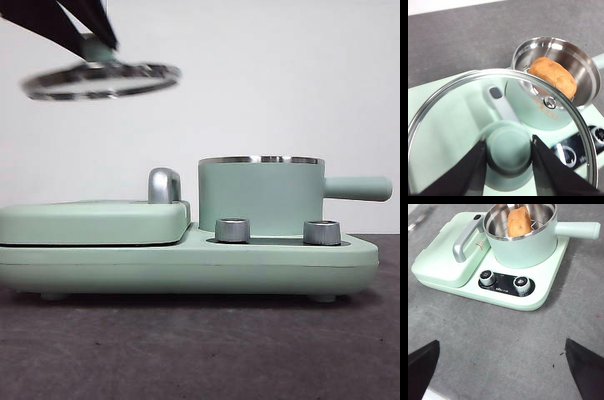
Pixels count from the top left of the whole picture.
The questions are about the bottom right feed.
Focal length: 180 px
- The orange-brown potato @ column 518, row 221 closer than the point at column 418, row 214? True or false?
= True.
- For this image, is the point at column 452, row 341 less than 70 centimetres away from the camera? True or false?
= True.
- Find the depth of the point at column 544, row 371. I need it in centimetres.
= 33.3
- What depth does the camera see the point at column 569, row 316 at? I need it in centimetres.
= 38.3
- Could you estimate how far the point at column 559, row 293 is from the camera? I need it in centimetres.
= 42.0
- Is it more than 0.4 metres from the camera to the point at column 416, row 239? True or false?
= True.
